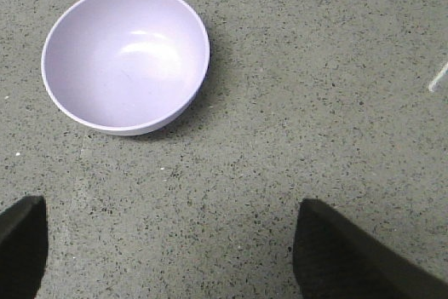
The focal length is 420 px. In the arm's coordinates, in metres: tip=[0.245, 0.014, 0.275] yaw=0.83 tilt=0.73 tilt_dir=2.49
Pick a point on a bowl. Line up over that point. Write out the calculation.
Bowl: pixel (125, 59)
Where the gripper would land: (190, 262)
Error right in the image ≈ -0.057 m
Error up in the image ≈ 0.174 m
Image right, in the arm's axes = (cos(yaw), sin(yaw)) = (cos(0.83), sin(0.83)) = (0.675, 0.738)
Image up, in the arm's axes = (-sin(yaw), cos(yaw)) = (-0.738, 0.675)
Move = error right × image right + error up × image up = -0.057 × (0.675, 0.738) + 0.174 × (-0.738, 0.675) = (-0.167, 0.075) m
Goal = tip + move = (0.245, 0.014) + (-0.167, 0.075) = (0.078, 0.089) m
Length of the move = √((-0.167)² + 0.075²) = 0.183 m
Lined up to begin with (within 0.02 m)? 0.183 ≥ 0.02, so no
